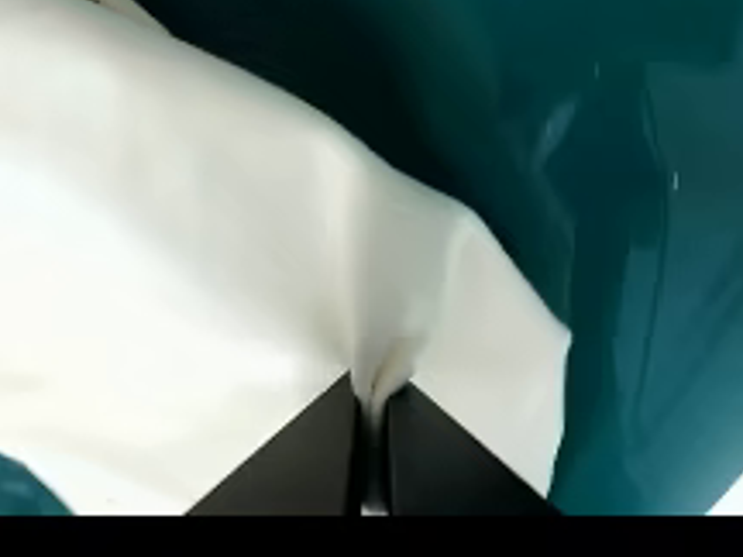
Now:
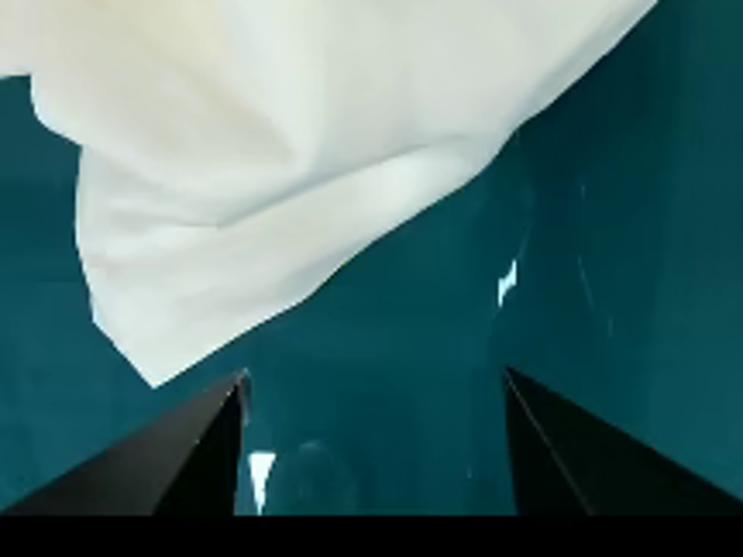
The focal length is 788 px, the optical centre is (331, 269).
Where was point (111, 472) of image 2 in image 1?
on the gripper
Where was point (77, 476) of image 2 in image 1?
on the gripper
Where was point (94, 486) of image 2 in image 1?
on the gripper
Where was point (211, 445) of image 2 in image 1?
on the gripper
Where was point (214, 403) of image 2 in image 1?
on the gripper
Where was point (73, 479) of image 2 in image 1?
on the gripper
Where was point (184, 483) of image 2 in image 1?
on the gripper
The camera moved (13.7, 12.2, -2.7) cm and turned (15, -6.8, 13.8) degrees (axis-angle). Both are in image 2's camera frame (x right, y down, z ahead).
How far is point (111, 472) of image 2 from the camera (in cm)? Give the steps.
Match in image 1: it moves with the camera, so can't triangulate
Estimated depth: about 11.9 cm
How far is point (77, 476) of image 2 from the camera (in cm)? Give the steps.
Match in image 1: it moves with the camera, so can't triangulate
Estimated depth: about 11.8 cm
